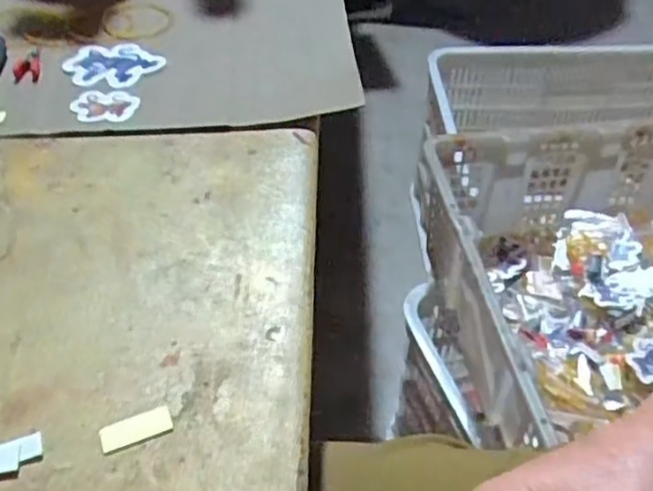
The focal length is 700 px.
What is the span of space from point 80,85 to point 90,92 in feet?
0.038

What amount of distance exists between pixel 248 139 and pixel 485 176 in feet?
1.800

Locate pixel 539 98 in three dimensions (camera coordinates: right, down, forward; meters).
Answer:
(0.414, -0.285, 1.355)

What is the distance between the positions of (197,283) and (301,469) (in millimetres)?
110

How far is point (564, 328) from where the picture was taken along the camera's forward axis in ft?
2.701

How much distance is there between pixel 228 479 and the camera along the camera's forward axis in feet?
0.890

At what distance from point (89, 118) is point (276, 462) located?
24.6 cm

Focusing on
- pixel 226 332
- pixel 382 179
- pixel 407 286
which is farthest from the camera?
pixel 382 179

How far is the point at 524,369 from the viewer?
613mm

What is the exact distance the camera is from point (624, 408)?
749 millimetres

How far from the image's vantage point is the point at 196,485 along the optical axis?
0.883ft

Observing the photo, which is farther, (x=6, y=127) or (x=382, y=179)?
(x=382, y=179)

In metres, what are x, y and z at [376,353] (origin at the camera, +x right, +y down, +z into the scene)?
(0.086, 0.187, 1.207)

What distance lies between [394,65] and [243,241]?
1342mm

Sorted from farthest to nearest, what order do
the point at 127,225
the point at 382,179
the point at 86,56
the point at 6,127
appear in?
the point at 382,179 > the point at 86,56 > the point at 6,127 > the point at 127,225

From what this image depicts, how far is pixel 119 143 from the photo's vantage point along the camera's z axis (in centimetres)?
40.4

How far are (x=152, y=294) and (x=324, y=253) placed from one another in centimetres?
92.5

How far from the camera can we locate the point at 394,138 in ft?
5.124

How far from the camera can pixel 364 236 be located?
133.3cm

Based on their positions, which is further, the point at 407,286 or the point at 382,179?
the point at 382,179

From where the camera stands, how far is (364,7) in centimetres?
165.2

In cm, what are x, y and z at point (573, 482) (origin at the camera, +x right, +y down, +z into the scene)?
(8.6, 8.2, 24.3)

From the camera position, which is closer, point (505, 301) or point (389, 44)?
point (505, 301)
